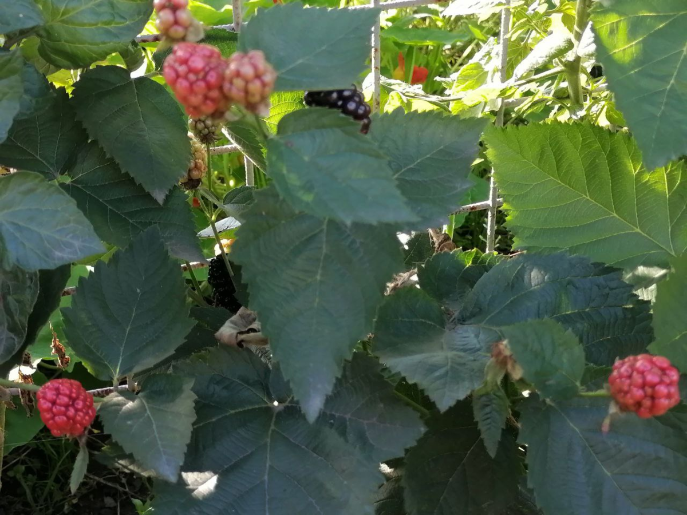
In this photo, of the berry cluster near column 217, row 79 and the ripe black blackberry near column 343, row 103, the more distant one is the ripe black blackberry.
